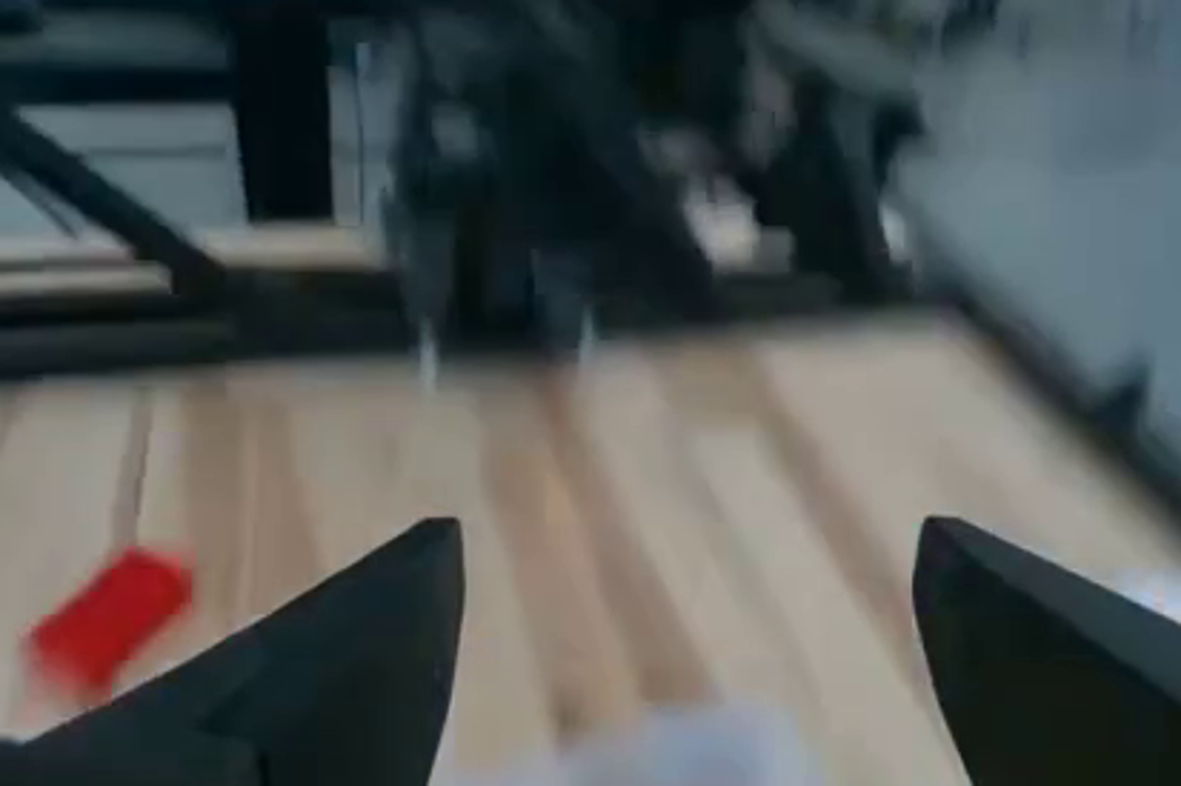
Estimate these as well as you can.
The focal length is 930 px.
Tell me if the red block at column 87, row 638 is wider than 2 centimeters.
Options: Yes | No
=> Yes
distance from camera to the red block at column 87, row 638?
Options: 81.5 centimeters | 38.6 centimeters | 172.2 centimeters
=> 38.6 centimeters
